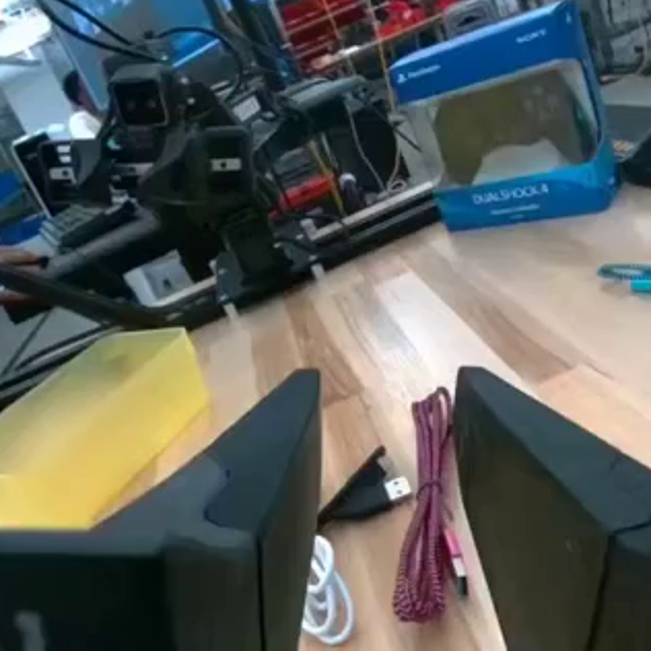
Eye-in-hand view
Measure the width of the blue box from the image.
17.7 centimetres

